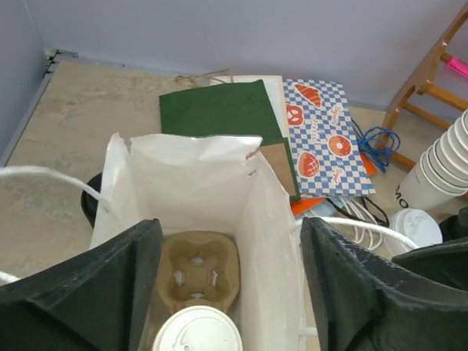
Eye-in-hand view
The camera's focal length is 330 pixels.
the cardboard cup carrier at [198, 267] horizontal side vs hand: left
hand lateral shift for the white-lidded takeout cup at [198, 332] (centimetres; count right as positive): -4.3
